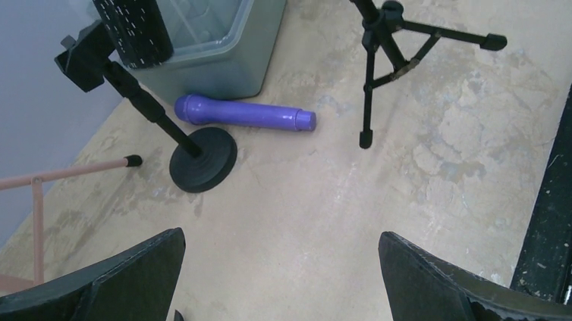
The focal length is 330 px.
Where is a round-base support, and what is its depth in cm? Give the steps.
Pixel: (197, 173)
Edges: (177, 186), (229, 134)
Size in the image = √((229 − 177)² + (186 − 134)²) = 74 px
Real size ≈ 10.7 cm
Distance = focal length × real size / size in the image = 330 × 10.7 / 74 = 47.7 cm
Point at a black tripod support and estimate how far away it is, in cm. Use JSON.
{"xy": [383, 22], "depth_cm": 29.5}
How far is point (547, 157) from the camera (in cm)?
34.4
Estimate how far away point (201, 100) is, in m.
0.504
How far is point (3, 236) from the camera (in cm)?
56.0
